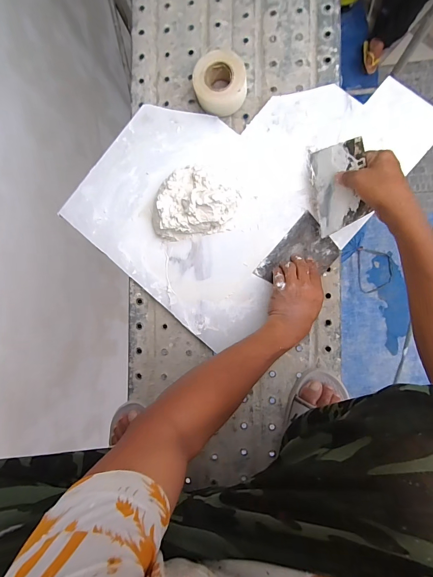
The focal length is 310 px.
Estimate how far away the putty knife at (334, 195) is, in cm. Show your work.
Edges: (335, 144), (343, 227)
True span parallel to the image plane ≈ 14.2 cm
Span in pixels = √((343 − 335)² + (227 − 144)²) = 83 px
Depth = focal length × true span / span in pixels = 310 × 14.2 / 83 = 53.0 cm
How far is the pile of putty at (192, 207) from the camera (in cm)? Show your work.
Edges: (154, 202), (241, 202)
True span parallel to the image plane ≈ 16.5 cm
Span in pixels = 241 − 154 = 87 px
Depth = focal length × true span / span in pixels = 310 × 16.5 / 87 = 58.8 cm
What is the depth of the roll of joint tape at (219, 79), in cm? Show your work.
Edges: (219, 49), (219, 117)
True span parallel to the image plane ≈ 13.3 cm
Span in pixels = 117 − 49 = 68 px
Depth = focal length × true span / span in pixels = 310 × 13.3 / 68 = 60.6 cm
